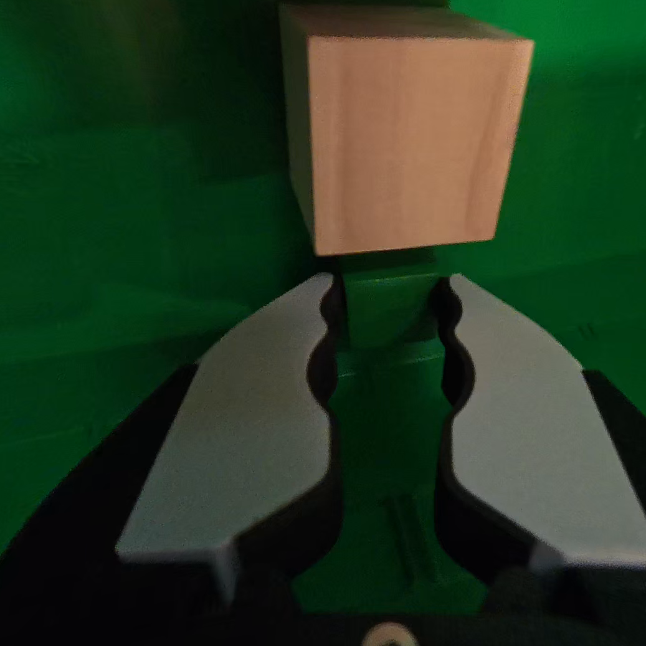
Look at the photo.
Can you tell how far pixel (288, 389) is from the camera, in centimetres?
~9.2cm
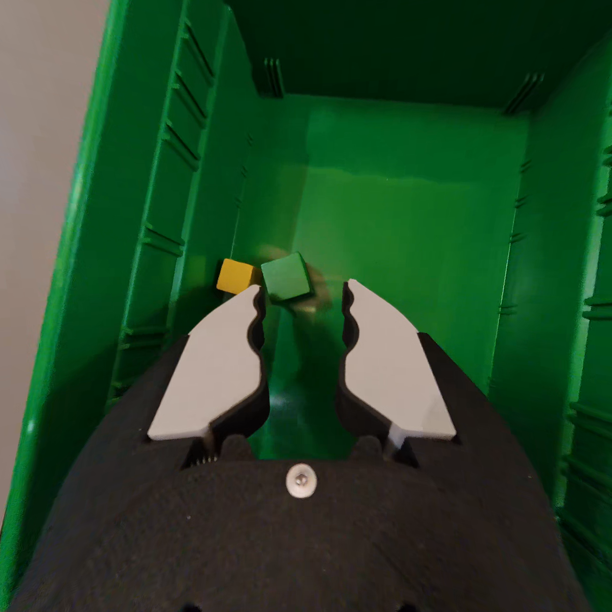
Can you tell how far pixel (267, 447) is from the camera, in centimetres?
~17.6cm
